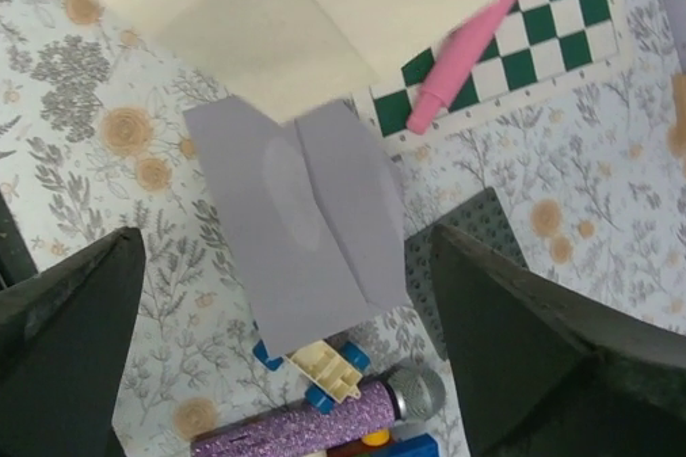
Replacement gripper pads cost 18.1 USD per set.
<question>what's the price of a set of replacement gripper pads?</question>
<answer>18.1 USD per set</answer>
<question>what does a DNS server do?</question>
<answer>It translates domain names into IP addresses.</answer>
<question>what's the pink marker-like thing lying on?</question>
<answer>the green and white checkered board</answer>
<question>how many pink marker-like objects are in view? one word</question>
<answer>One</answer>
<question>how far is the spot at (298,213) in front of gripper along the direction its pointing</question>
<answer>20.9 cm</answer>
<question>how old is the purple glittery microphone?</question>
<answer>Can't tell its age from the photo.</answer>
